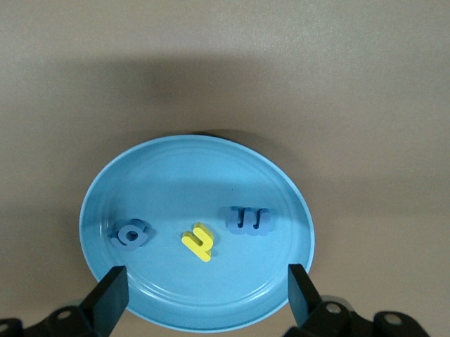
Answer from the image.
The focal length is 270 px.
How far does the arm still need to advance before the fingertips are even with the yellow letter @ (198, 242)?
A. 0.02 m B. 0.01 m C. 0.08 m D. 0.04 m
-> C
right of the claw: the yellow letter @ (198, 242)?
A. Yes B. No
-> B
